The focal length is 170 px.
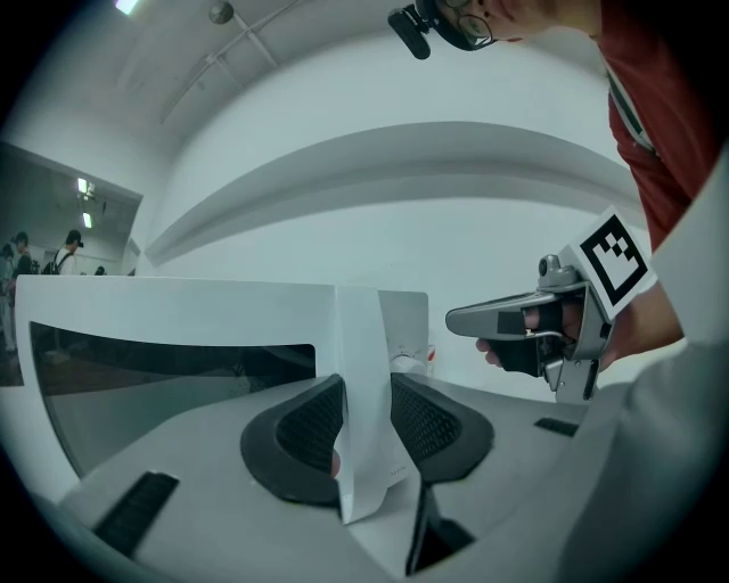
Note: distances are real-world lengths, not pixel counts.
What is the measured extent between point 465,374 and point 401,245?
427 millimetres

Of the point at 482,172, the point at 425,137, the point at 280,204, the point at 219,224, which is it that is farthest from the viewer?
the point at 219,224

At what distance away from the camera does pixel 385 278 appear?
0.51m

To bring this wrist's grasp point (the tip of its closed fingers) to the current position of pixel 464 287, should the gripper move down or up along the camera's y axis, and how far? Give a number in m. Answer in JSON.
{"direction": "up", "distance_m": 0.061}

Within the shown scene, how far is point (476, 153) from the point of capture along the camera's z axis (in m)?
0.42

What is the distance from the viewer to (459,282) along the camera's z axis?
1.497ft

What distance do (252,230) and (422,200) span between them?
715mm

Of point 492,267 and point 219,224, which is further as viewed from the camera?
point 219,224

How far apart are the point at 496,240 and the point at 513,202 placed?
16.3 centimetres

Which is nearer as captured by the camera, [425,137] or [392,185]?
[425,137]

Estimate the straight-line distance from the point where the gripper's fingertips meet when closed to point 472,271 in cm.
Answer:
46.3

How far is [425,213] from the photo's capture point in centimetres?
49.2

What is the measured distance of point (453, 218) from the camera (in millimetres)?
469

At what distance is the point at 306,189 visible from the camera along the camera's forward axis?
61.0 centimetres

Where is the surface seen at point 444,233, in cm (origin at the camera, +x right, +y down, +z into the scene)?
(23.4, -16.8, 47.4)

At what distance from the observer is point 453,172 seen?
0.47 meters

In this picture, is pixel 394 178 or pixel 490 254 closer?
pixel 490 254

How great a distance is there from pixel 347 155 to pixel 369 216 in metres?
0.23

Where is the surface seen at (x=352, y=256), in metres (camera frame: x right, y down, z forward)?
(-0.043, -0.107, 0.542)

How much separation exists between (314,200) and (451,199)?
48.1 cm

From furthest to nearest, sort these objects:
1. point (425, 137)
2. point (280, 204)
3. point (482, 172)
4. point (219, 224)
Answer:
point (219, 224)
point (280, 204)
point (482, 172)
point (425, 137)

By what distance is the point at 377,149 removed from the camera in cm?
46.0

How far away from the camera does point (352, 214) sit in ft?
1.81

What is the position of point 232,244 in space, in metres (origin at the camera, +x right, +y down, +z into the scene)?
(-0.653, -0.227, 0.708)

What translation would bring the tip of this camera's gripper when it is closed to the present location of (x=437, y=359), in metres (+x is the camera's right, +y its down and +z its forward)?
(0.199, 0.146, 0.346)

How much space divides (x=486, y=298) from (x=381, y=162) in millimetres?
563

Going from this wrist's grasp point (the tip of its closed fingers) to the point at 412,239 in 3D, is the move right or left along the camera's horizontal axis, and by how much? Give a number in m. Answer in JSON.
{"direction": "right", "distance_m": 0.133}
